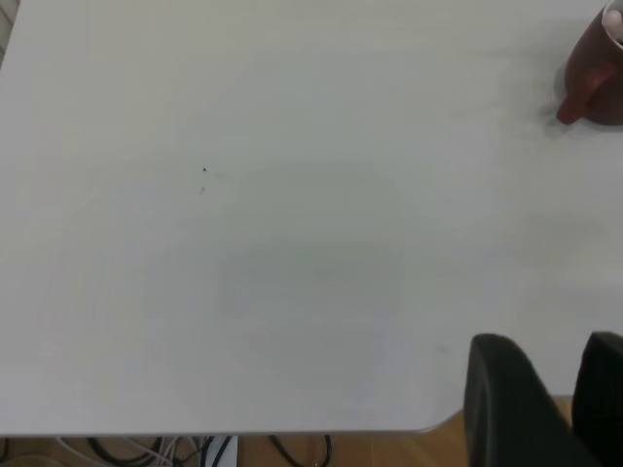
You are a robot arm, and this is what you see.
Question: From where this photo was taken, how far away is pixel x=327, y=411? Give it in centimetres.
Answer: 45.4 cm

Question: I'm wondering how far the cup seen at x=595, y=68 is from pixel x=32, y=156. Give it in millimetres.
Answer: 502 mm

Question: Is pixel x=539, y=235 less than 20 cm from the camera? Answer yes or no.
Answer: no

